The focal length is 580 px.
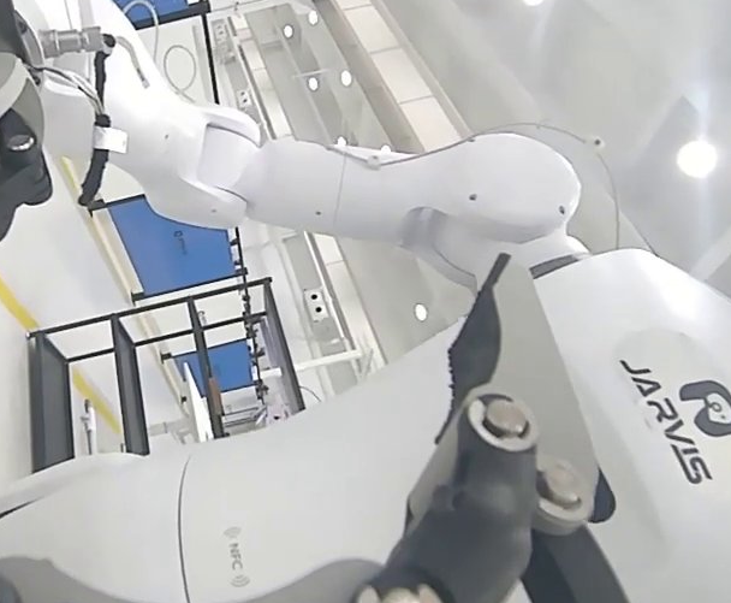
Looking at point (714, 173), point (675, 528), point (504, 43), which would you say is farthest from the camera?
point (504, 43)

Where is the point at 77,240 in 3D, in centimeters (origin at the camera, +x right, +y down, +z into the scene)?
(-184.7, -37.7, 346.0)

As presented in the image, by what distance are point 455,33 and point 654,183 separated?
2163 mm

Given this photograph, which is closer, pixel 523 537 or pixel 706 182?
pixel 523 537

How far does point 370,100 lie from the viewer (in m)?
6.171

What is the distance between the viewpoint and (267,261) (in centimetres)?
586.4

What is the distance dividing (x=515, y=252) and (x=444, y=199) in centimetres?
7.2

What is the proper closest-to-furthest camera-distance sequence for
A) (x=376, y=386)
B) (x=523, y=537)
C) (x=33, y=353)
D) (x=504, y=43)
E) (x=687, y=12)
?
(x=523, y=537) → (x=376, y=386) → (x=33, y=353) → (x=687, y=12) → (x=504, y=43)

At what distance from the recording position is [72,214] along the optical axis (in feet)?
11.418

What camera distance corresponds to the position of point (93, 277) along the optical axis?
12.024 ft

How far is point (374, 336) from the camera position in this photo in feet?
18.887

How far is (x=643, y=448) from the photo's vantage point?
14.37 inches

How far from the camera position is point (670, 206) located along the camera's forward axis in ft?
16.023

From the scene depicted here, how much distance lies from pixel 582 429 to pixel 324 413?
0.375m

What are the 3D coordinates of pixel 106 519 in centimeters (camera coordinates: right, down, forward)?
(-19.5, 17.1, 42.7)

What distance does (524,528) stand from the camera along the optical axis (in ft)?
0.263

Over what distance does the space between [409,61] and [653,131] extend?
2.324 meters

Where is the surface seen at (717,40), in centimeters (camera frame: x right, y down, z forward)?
(219.4, -164.4, 406.2)

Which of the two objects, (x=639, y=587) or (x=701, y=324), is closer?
(x=639, y=587)

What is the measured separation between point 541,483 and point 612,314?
34.9 cm

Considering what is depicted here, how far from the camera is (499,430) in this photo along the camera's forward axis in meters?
0.089

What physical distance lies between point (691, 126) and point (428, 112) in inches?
83.45

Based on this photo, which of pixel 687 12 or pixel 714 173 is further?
pixel 714 173
